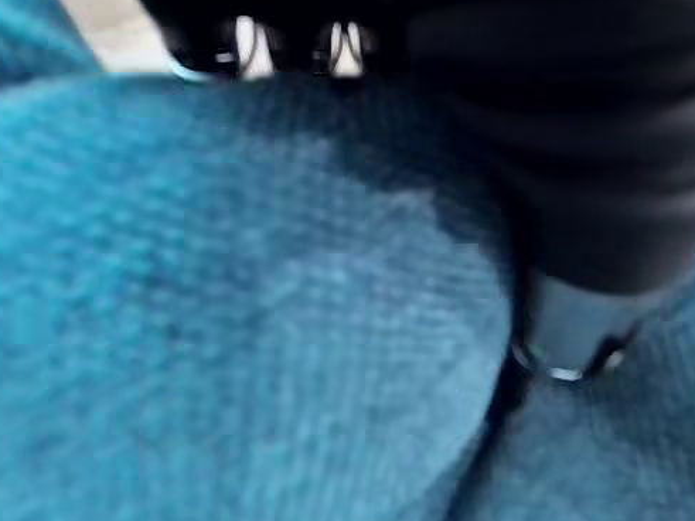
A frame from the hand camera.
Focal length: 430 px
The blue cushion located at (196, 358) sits 69 mm from the camera.
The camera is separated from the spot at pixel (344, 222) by 61 mm.
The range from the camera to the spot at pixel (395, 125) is 61 mm.
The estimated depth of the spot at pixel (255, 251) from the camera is 64 mm.
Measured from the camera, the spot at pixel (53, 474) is 68 mm away.
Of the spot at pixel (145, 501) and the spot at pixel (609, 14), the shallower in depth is the spot at pixel (609, 14).
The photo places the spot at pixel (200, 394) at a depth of 71 mm.
